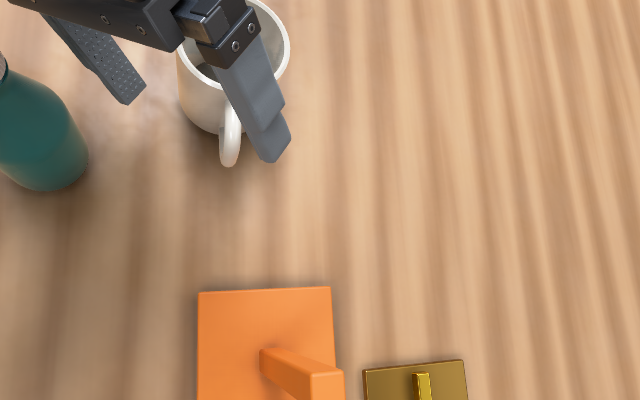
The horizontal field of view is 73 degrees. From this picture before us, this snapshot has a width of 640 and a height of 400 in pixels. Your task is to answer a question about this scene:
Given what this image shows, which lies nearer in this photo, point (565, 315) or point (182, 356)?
point (182, 356)

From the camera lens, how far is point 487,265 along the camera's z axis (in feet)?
1.312

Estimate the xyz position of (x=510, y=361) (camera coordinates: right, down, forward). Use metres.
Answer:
(0.169, 0.143, 0.383)

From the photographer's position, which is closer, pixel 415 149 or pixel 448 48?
pixel 415 149

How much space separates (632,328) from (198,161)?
0.448 m

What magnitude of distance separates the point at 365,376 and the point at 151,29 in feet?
0.929

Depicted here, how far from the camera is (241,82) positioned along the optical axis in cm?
18.2

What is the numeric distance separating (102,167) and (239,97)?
0.183m

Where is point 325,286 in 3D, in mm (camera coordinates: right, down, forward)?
(4, 67, 335)

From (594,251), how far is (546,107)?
0.160m

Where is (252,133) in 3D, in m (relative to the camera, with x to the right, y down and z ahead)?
(-0.034, -0.033, 0.215)

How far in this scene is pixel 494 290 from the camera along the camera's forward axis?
1.298ft

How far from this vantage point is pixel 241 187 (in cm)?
34.9

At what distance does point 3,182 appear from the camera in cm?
30.0

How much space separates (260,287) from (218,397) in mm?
81

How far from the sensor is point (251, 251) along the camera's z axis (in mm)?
339

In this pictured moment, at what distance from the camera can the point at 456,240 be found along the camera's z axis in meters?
0.397

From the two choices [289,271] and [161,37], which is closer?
[161,37]

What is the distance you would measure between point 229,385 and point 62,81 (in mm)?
257

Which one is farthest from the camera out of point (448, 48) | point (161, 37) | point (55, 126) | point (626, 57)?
point (626, 57)

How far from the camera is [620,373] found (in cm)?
41.5

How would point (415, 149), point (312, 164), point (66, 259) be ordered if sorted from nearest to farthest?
point (66, 259)
point (312, 164)
point (415, 149)

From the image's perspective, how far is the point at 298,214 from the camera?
14.09 inches
